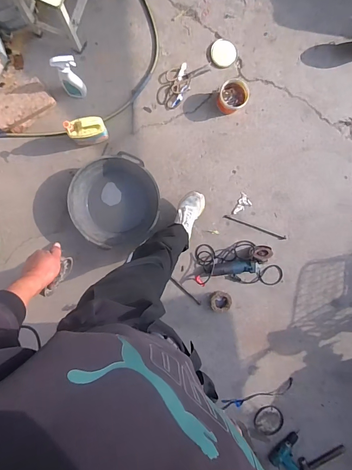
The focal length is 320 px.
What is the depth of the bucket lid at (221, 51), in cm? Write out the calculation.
Edge pixels: (222, 38), (222, 68)
Physical size ≈ 13.7 cm
Size in the image = 68 - 38 = 30 px
Distance from the camera = focal length × physical size / size in the image = 320 × 13.7 / 30 = 146.1 cm
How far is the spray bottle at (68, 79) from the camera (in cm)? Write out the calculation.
Edge pixels: (59, 55), (77, 98)
Physical size ≈ 18.7 cm
Size in the image = √((77 - 59)² + (98 - 55)²) = 47 px
Distance from the camera = focal length × physical size / size in the image = 320 × 18.7 / 47 = 127.3 cm
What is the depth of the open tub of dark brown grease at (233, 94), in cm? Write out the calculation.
Edge pixels: (233, 78), (233, 113)
Physical size ≈ 15.7 cm
Size in the image = 113 - 78 = 35 px
Distance from the camera = focal length × physical size / size in the image = 320 × 15.7 / 35 = 143.5 cm
